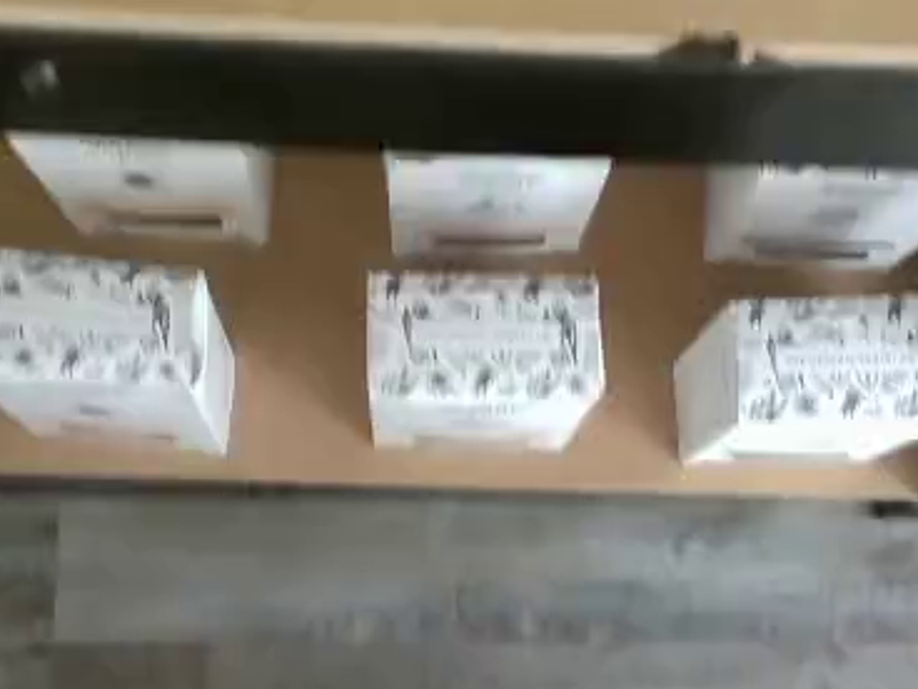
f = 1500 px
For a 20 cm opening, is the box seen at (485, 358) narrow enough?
Yes.
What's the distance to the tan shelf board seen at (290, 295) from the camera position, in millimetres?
966 mm.
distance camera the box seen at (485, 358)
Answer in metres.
0.773 m.
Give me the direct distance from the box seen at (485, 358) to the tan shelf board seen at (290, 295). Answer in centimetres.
23.6 cm.
